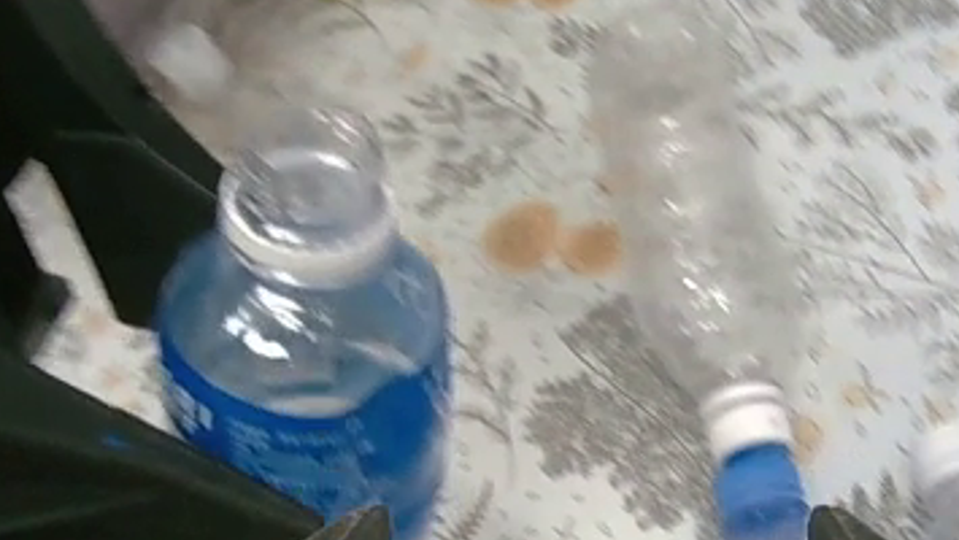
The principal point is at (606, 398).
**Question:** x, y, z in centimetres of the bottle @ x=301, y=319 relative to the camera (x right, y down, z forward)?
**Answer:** (-5.7, -1.5, 19.8)

